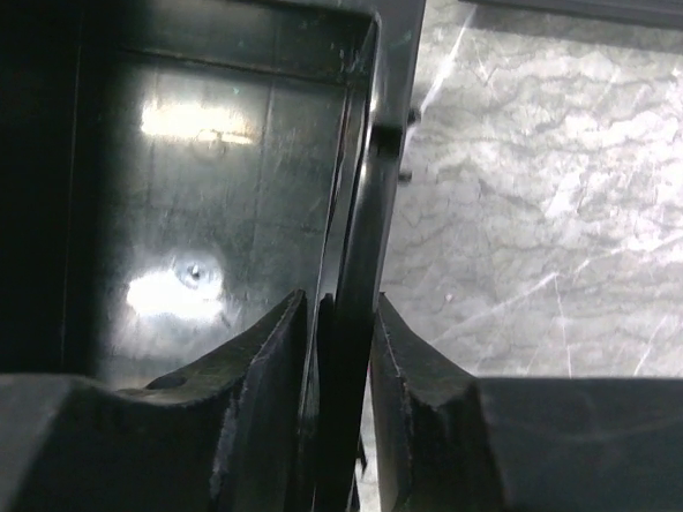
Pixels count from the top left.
What's the straight distance from the thin black wall at pixel column 361, row 249 over to pixel column 223, row 130 (mm)? Just the number. 92
Find the depth of pixel column 24, row 125. Give it in mm. Just the number. 146
i need the depth for the thin black wall at pixel column 361, row 249
Give it in mm. Just the number. 106
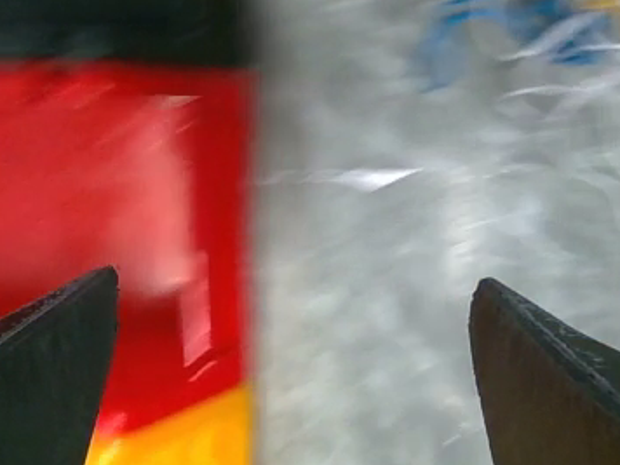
What's the straight distance from pixel column 305, row 181 over to pixel column 65, row 223 (mm)? Just the number. 103
Find the depth of pixel column 493, row 68. Give it in mm. Just the number. 281
i need the depth for pixel column 162, row 288
Give it in mm. Just the number. 295
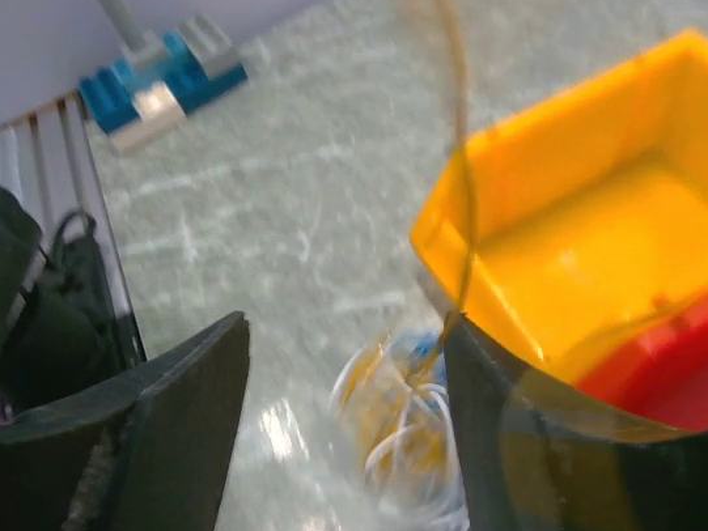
What's the straight distance from the blue block at pixel column 172, row 81 over to the yellow bin at pixel column 617, row 212 (mm)? Just the number. 363
Find the depth of the blue block at pixel column 172, row 81. Give it in mm. Just the number. 438
i need the depth for pixel column 462, row 254
Give it in mm. Just the number. 261
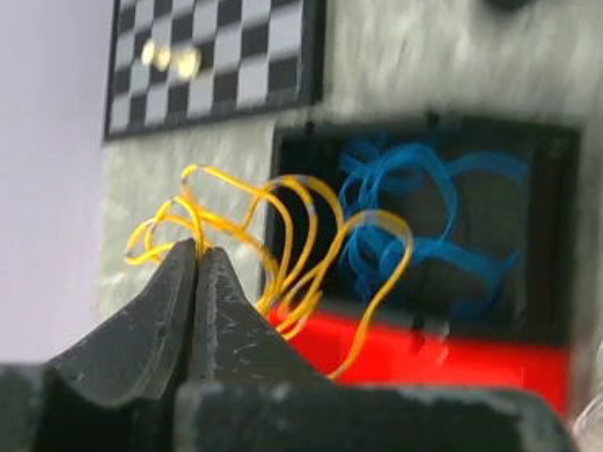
What's the straight distance from pixel column 512, row 353 over to the red bin at pixel column 476, row 369 (mm)? Just the number. 20
Find the depth of the red bin at pixel column 476, row 369. Give it in mm. Just the number. 342
i need the depth for pixel column 545, row 341
Give it in mm. Just the number. 348
